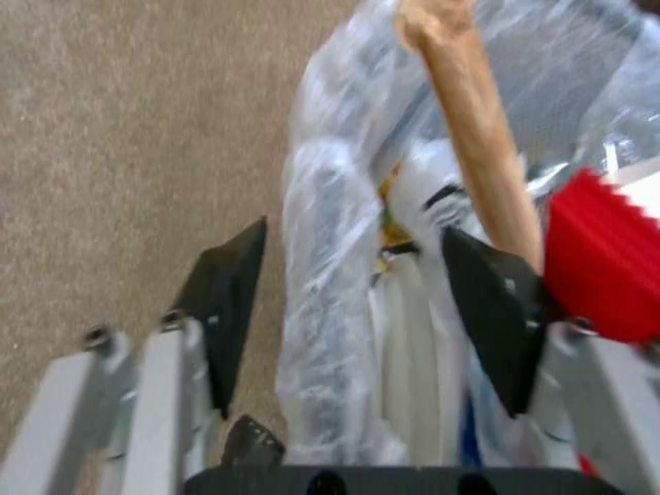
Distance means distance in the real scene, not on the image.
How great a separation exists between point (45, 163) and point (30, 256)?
0.245ft

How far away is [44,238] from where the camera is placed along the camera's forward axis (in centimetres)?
31.9

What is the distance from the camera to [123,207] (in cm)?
34.6

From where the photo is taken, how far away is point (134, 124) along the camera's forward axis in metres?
0.37

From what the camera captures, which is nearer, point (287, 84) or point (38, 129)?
point (38, 129)

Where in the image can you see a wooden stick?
(474, 117)

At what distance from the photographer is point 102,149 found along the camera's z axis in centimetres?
35.8

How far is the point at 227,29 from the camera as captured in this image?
1.444ft

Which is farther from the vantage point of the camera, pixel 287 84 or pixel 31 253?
pixel 287 84

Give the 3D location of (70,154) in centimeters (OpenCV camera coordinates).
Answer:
(-26.4, -7.1, 34.8)

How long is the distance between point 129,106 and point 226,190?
129 millimetres

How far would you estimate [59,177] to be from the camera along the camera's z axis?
0.34 m

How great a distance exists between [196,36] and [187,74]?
0.153ft

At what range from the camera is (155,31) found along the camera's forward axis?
414 mm

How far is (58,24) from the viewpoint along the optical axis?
1.264ft

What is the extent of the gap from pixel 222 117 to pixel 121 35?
139mm

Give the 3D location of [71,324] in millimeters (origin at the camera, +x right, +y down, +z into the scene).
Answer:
(-231, 53, 305)
